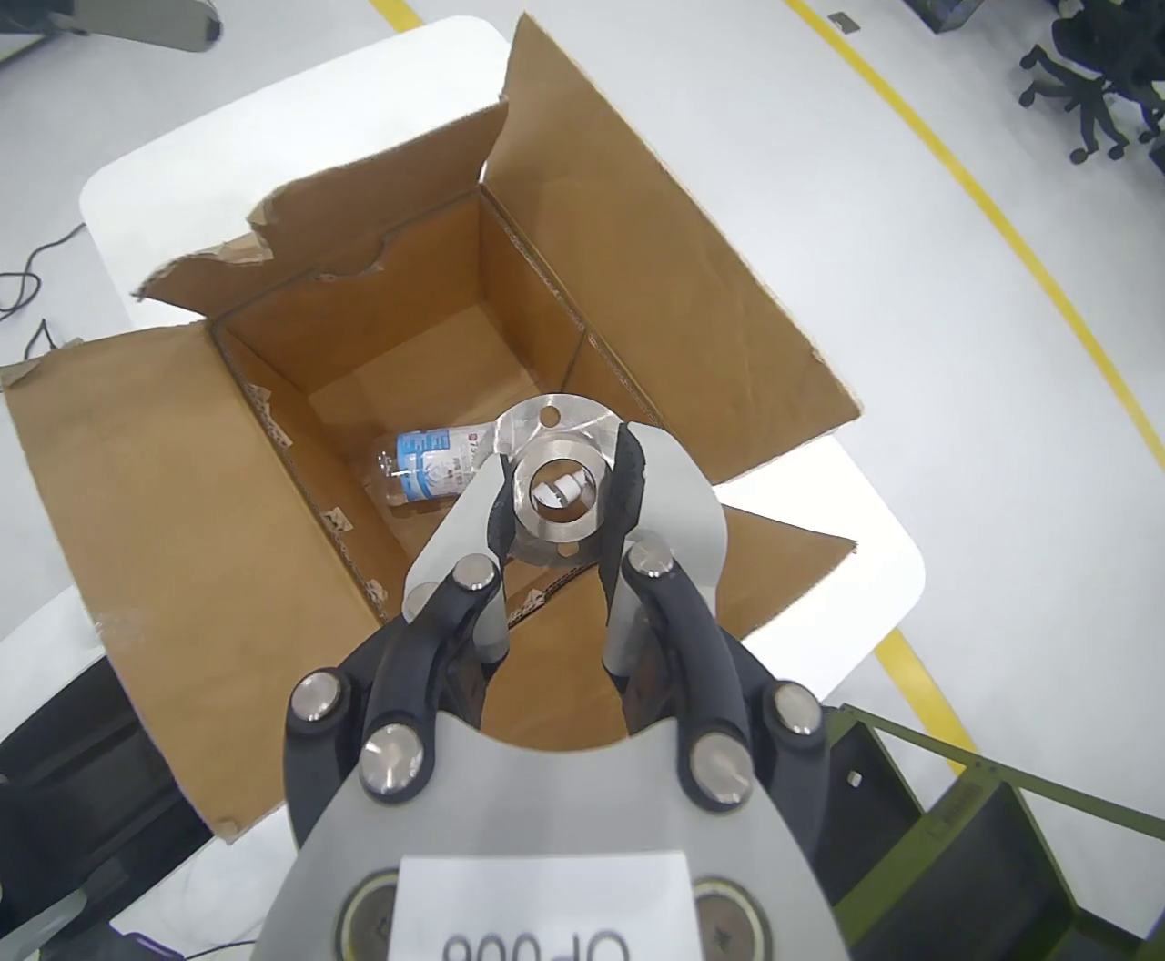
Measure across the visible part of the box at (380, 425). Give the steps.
Real span ≈ 38.1 cm
Edge pixels: (95, 619), (700, 210)
Span in the image = √((700 - 95)² + (619 - 210)²) = 730 px
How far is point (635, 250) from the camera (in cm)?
26.7
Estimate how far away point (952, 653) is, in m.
1.113
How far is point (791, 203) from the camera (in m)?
1.347
